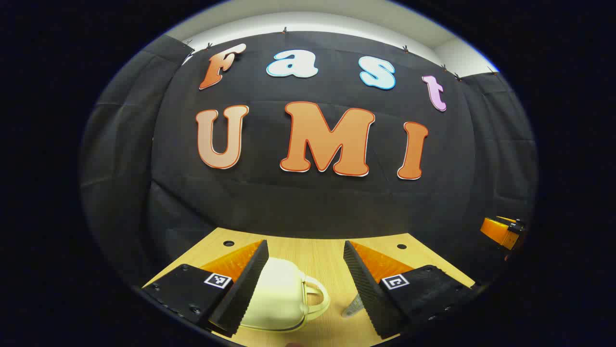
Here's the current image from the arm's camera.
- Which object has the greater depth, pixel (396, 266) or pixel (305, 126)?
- pixel (305, 126)
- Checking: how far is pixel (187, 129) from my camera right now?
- 517 mm
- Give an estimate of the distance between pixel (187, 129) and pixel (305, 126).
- 555 mm
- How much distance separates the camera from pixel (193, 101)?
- 483 mm
